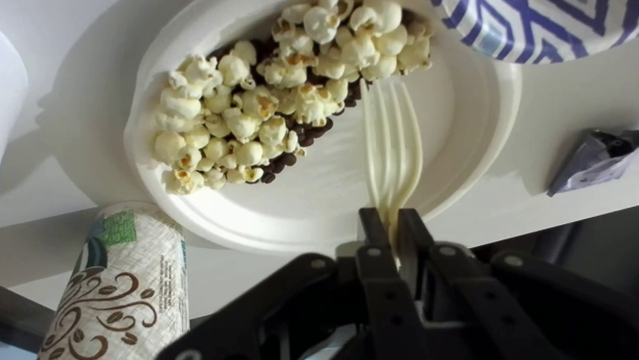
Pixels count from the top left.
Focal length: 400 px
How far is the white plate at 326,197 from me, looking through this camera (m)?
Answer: 0.295m.
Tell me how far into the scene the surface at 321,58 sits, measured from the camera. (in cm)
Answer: 19.0cm.
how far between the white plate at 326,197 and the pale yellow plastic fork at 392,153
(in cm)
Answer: 12.5cm.
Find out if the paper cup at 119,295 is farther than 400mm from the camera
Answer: No.
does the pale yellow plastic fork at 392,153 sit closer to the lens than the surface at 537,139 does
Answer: Yes.
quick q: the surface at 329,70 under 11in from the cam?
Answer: Yes.
